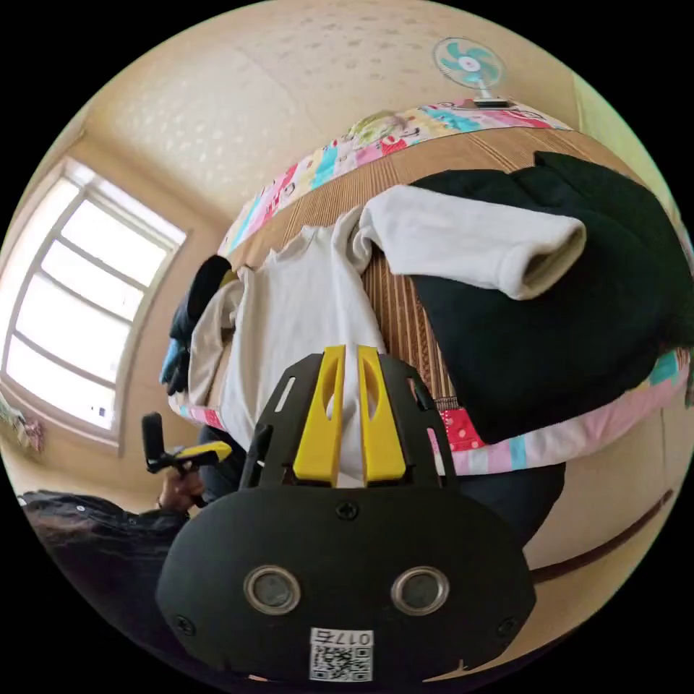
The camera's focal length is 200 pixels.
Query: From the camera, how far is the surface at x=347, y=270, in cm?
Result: The surface at x=347, y=270 sits about 36.2 cm away.
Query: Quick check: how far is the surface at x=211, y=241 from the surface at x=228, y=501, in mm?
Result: Best guess: 2224 mm.
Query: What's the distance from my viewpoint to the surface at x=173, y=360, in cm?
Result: Roughly 68.6 cm.
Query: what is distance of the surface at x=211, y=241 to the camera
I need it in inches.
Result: Roughly 58.8 in from the viewpoint.
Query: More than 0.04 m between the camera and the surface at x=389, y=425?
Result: yes
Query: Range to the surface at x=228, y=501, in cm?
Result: 4.3 cm from the camera.
